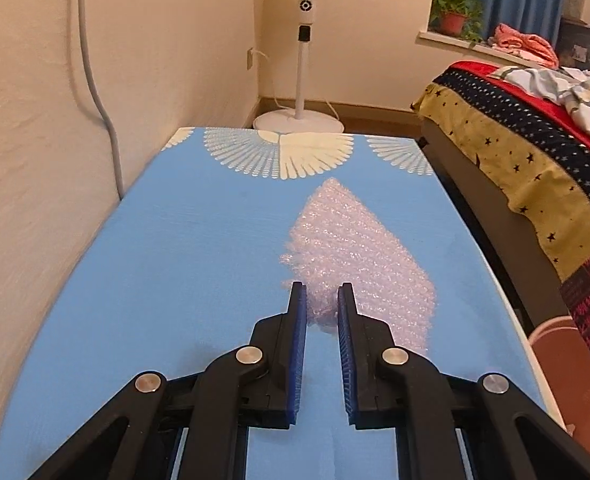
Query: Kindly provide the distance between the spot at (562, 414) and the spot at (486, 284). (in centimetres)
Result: 32.9 cm
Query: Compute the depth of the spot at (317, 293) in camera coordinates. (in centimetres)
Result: 12.0 cm
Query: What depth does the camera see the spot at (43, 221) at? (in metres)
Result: 0.250 m
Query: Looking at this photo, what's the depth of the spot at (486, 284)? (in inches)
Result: 12.3 in
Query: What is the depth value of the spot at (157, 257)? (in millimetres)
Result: 333 mm
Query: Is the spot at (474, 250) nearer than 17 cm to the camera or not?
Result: no
